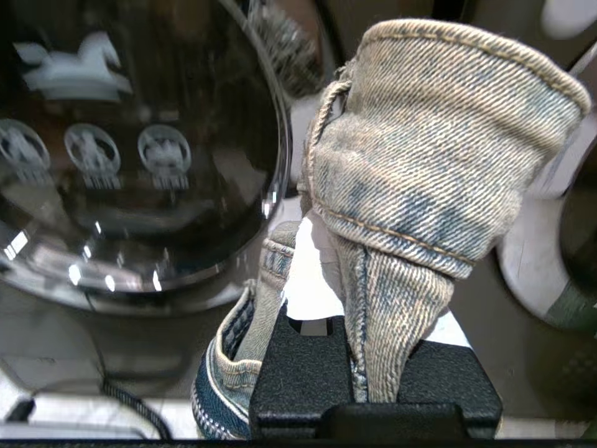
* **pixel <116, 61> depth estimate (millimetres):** 436
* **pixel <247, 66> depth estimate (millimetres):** 433
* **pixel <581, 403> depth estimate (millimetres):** 711
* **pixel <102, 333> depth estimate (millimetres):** 660
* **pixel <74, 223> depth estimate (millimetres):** 552
